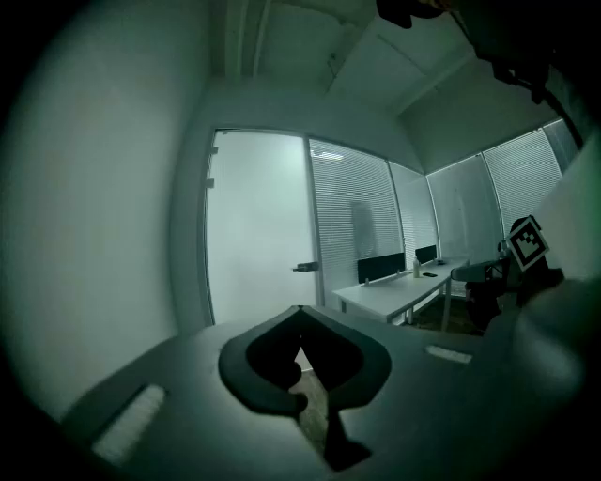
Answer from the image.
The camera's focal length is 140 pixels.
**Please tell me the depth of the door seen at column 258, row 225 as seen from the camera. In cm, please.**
Roughly 106.9 cm from the viewpoint.

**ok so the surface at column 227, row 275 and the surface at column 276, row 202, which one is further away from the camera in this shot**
That's the surface at column 276, row 202.

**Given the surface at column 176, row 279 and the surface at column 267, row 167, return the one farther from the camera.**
The surface at column 267, row 167 sits farther back.

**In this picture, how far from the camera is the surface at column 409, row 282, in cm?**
It's roughly 110.1 cm from the lens.

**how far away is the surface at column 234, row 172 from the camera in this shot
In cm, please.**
Around 103.8 cm.

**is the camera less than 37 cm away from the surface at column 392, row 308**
No

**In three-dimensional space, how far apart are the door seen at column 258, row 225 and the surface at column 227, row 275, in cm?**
About 44.5 cm.

